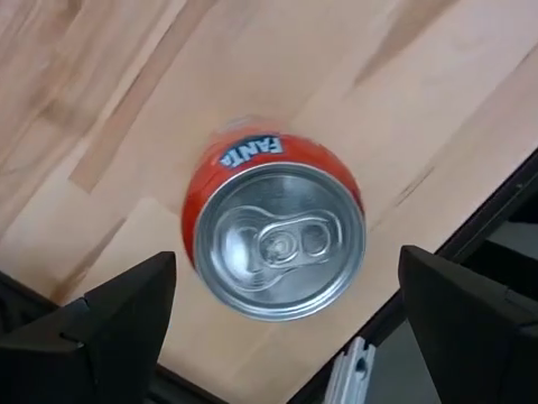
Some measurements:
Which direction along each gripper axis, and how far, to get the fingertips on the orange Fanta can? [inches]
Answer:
left 0.1; up 0.4; forward 0.2
